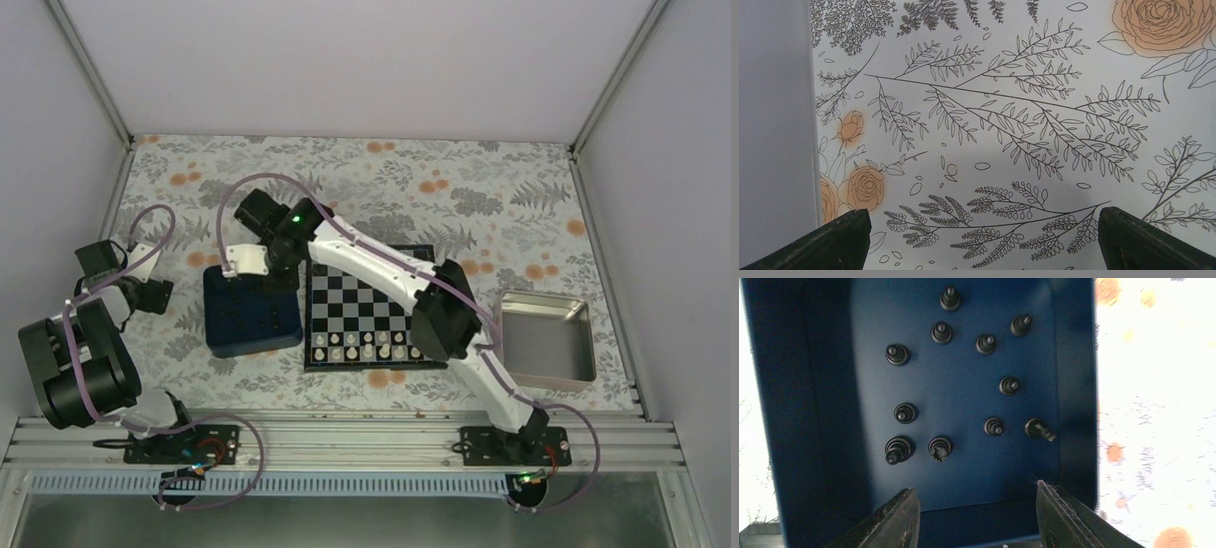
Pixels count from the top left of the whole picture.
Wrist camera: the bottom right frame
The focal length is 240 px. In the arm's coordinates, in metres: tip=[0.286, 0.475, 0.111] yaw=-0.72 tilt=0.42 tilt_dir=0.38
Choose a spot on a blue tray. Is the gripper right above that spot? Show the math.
Blue tray: at (806, 419)
Going straight down, the gripper lands at: (960, 449)
Error right in the picture ≈ -0.103 m
Error up in the picture ≈ 0.028 m
Picture right, in the arm's axes = (cos(yaw), sin(yaw)) = (cos(-0.72), sin(-0.72)) = (0.752, -0.659)
Picture up, in the arm's axes = (-sin(yaw), cos(yaw)) = (0.659, 0.752)
Move = error right × picture right + error up × picture up = -0.103 × (0.752, -0.659) + 0.028 × (0.659, 0.752) = (-0.059, 0.089) m
Goal = tip + move = (0.286, 0.475) + (-0.059, 0.089) = (0.227, 0.564) m
Length of the move = √((-0.059)² + 0.089²) = 0.107 m
Lined up (within 0.02 m)? 0.107 ≥ 0.02, so no
